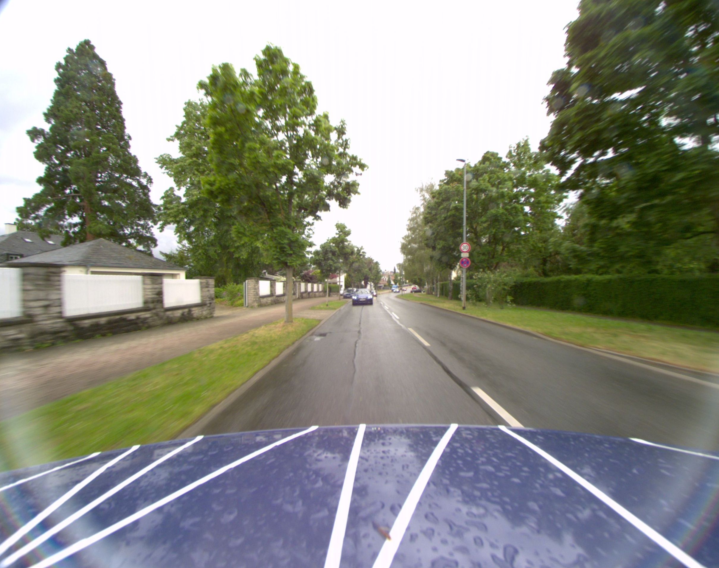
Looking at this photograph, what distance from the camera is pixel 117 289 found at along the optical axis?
8380 mm

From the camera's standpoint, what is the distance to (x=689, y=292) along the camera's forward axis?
36.4 ft

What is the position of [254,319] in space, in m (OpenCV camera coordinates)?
(-5.05, 1.73, 13.10)

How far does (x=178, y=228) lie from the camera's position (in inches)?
956

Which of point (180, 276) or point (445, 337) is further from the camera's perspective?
point (180, 276)

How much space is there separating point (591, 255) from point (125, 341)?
14.0 metres

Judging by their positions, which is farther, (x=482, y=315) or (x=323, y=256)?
(x=323, y=256)

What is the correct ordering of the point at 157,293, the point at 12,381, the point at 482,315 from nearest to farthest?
the point at 12,381 → the point at 157,293 → the point at 482,315

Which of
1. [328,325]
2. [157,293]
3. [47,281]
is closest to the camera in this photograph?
[47,281]

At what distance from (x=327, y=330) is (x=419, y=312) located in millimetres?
8019

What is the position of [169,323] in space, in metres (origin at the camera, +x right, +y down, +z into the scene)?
(-7.04, 1.48, 10.14)

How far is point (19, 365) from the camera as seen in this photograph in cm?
537

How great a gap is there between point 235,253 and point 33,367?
2268 centimetres

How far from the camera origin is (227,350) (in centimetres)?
664

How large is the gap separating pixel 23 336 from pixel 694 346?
16.0 meters

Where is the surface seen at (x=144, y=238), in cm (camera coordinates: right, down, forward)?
(-2188, -464, 2806)

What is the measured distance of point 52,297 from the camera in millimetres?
6461

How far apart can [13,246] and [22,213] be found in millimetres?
8915

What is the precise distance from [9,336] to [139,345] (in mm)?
2161

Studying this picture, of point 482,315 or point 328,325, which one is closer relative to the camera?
point 328,325

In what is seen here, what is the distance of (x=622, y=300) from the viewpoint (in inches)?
551

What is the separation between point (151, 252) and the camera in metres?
31.1

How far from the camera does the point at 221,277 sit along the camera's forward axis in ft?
122
